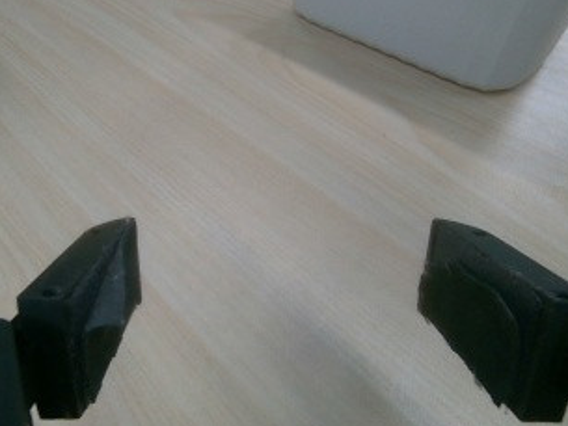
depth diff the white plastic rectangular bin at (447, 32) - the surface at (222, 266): 32 mm
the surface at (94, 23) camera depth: 262 mm
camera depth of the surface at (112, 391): 139 mm
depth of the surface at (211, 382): 141 mm
